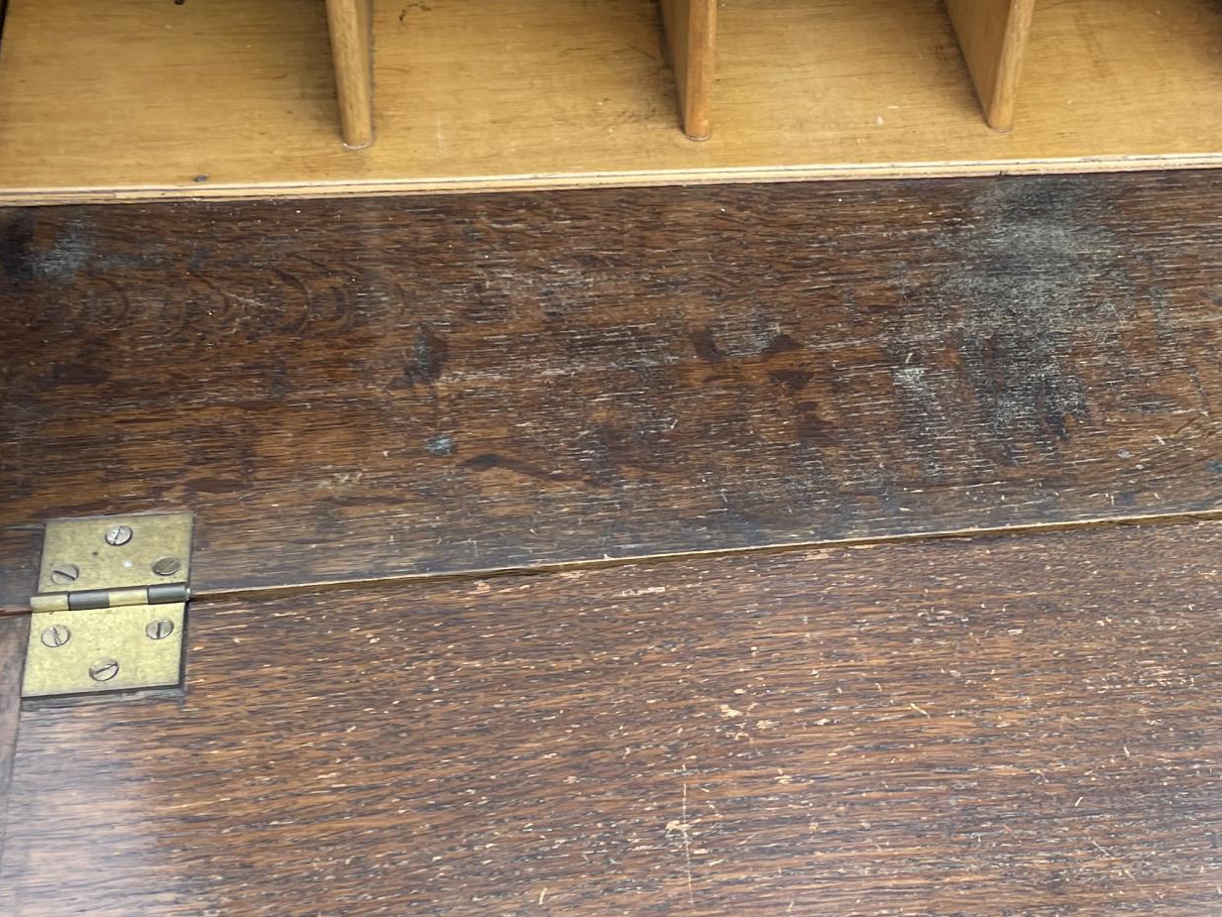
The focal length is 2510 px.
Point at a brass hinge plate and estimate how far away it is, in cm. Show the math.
Pixel: (110, 605)
Endpoints: (60, 697), (160, 514)
Size in pixels = √((160 - 60)² + (697 - 514)²) = 209 px
True size ≈ 7.2 cm
Depth = focal length · true size / size in pixels = 2510 · 7.2 / 209 = 86.5 cm
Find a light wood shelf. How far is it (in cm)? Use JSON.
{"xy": [583, 45], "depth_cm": 107.3}
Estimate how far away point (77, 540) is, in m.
0.88
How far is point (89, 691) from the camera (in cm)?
84.7
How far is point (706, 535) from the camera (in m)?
0.92
